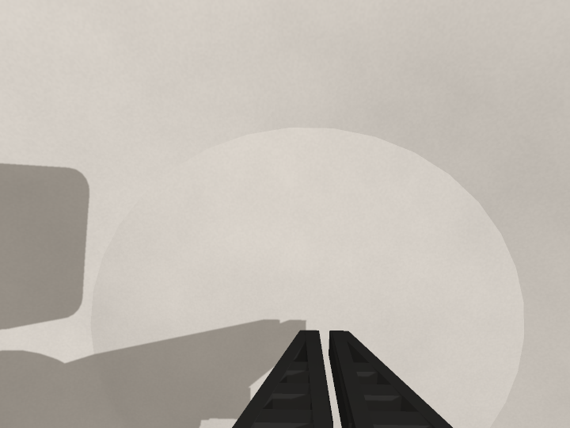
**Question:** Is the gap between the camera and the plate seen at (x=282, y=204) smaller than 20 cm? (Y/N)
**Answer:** Y

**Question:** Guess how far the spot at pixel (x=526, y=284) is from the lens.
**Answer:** Approximately 10.4 cm

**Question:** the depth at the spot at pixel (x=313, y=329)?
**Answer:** Approximately 11.0 cm

